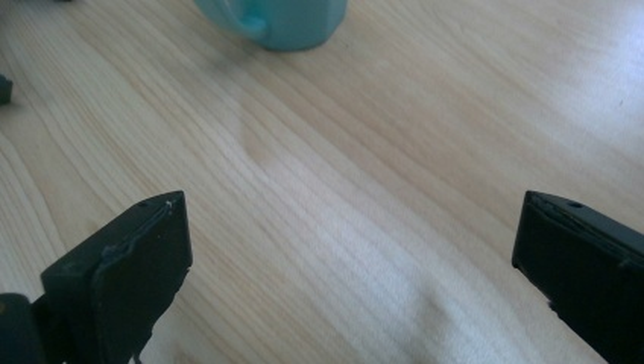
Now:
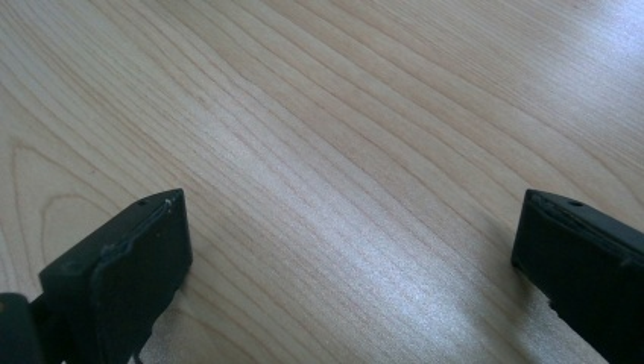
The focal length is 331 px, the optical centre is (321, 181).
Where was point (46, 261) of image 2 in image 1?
hidden
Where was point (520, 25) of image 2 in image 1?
[494, 130]
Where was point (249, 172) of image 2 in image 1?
[270, 259]
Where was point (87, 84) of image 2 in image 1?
[144, 175]
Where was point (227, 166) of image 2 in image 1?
[253, 253]
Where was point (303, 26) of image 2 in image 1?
[315, 127]
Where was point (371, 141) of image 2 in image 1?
[366, 236]
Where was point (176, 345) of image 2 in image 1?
out of view
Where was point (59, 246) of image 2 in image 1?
hidden
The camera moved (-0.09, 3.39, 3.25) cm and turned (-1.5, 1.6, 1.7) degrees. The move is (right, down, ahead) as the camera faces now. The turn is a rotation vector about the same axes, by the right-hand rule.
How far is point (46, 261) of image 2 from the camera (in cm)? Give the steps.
Match in image 1: hidden, so can't triangulate
Estimated depth ≈ 9.8 cm
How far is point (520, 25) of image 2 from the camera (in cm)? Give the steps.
Match in image 1: (494, 130)
Lens distortion: small
Corrected for the turn = (494, 130) rotated by (1.5, -1.6, -1.7) degrees = (481, 117)
Parallax in y = 117 − 25 = 92 px
Pixels from centre = 117 − 181 = -64 px
Depth = (focal length × move down − pixels from centre × move ahead) ÷ parallax = (331 × 3.39 − (-64) × 3.25) ÷ 92 = (1122.09 − (-208)) ÷ 92 = 1330.09 ÷ 92 = 14.5 cm
